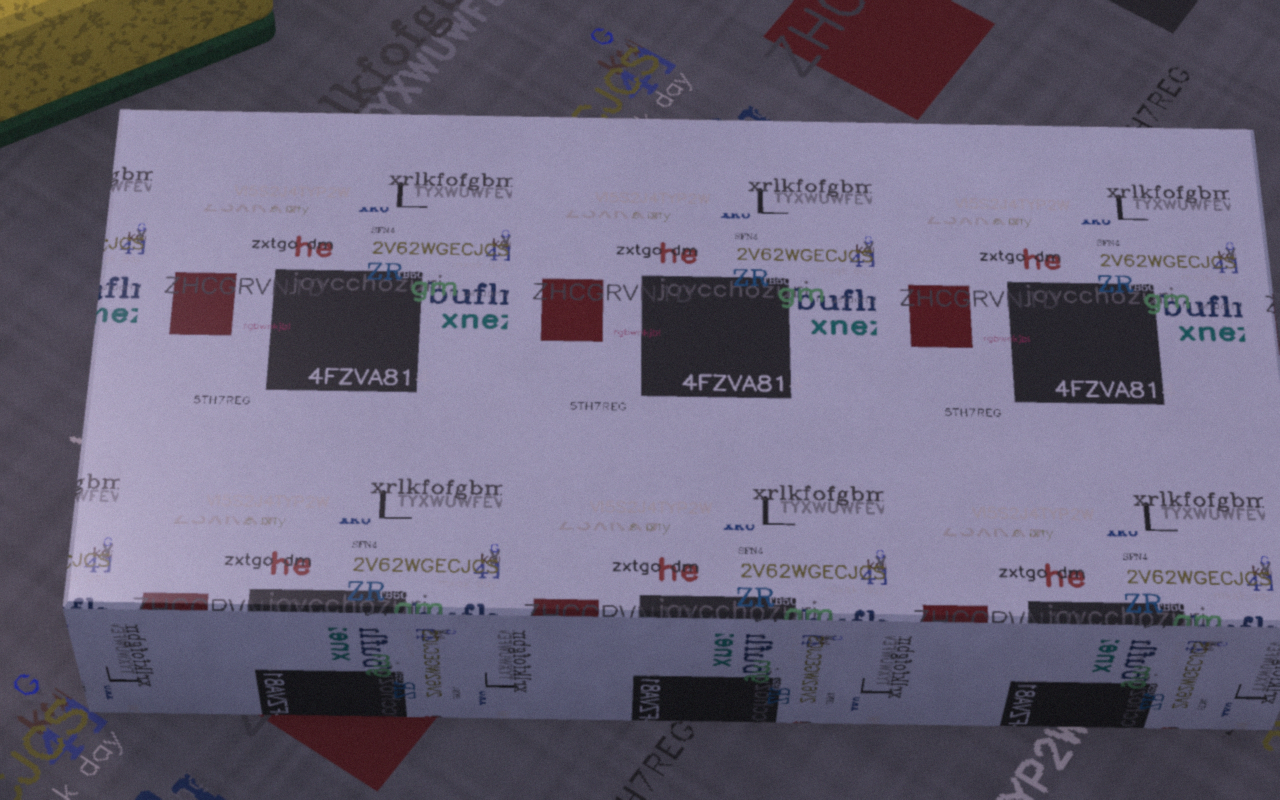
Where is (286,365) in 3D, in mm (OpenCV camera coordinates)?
(-55, -5, 514)

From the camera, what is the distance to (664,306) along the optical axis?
0.521 meters

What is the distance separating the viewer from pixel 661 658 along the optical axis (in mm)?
503

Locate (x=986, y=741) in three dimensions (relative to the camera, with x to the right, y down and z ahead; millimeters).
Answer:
(55, 54, 520)

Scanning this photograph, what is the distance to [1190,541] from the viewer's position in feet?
1.641

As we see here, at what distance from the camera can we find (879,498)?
0.503m

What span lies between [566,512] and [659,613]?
2.2cm

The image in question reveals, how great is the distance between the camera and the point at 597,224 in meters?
0.530

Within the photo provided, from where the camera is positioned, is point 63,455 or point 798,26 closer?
point 63,455

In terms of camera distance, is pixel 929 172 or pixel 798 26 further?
pixel 798 26

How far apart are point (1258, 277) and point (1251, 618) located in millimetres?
63

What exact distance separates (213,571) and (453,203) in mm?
76

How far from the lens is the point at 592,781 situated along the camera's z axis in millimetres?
515

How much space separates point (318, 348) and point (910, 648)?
10.3 centimetres

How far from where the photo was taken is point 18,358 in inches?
21.87

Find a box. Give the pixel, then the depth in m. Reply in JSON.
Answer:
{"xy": [681, 423], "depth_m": 0.510}

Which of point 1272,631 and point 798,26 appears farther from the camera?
point 798,26

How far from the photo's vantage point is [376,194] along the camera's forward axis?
0.532m
